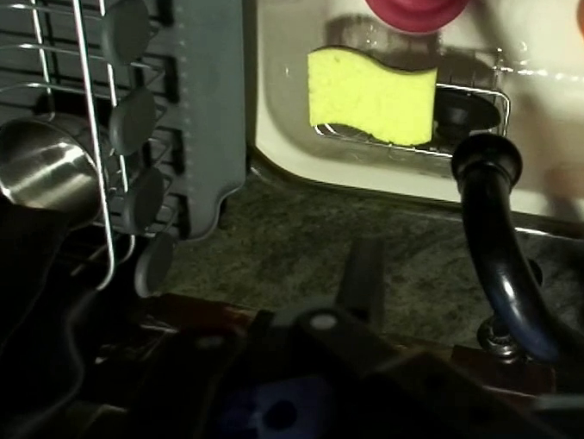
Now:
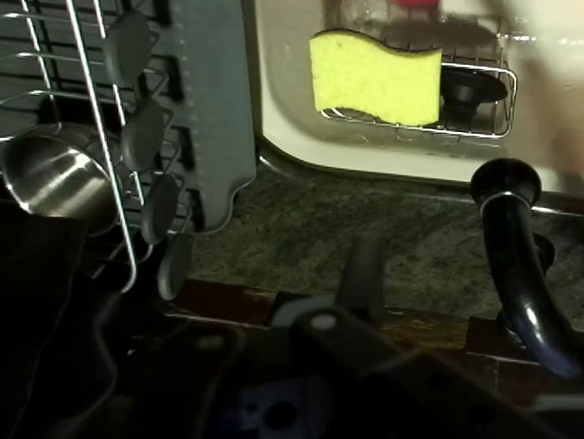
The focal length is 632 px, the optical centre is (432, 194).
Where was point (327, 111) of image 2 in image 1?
[321, 127]
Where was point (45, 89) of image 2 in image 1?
[43, 82]
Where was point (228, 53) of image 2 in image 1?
[226, 56]
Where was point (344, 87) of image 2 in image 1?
[338, 102]
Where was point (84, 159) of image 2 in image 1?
[73, 154]
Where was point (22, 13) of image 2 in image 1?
[29, 5]
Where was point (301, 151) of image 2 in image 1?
[293, 164]
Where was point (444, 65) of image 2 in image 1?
[439, 85]
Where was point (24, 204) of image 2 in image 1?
[7, 191]
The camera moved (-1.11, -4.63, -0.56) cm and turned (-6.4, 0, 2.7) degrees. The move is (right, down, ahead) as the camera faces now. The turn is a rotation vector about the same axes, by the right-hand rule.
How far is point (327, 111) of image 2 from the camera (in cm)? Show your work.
In image 1: (321, 127)
Lens distortion: small
With the camera's turn undone = (321, 127) rotated by (6.4, 0, -2.7) degrees = (314, 60)
Shift in y = 60 - 111 = -51 px
Pixels from centre = 60 - 194 = -134 px
Depth = (focal length × move down - pixels from centre × move ahead) / shift = (632 × (-4.63) - (-134) × (-0.56)) / (-51) = (-2926.16 - 75.04) / (-51) = -3001.2 / (-51) = 58.8 cm
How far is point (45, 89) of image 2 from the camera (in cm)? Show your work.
In image 1: (43, 82)
Lens distortion: small
With the camera's turn undone = (43, 82) rotated by (6.4, 0, -2.7) degrees = (27, 27)
Shift in y = 27 - 89 = -62 px
Pixels from centre = 27 - 194 = -167 px
Depth = (focal length × move down - pixels from centre × move ahead) / shift = (632 × (-4.63) - (-167) × (-0.56)) / (-62) = (-2926.16 - 93.52) / (-62) = -3019.68 / (-62) = 48.7 cm
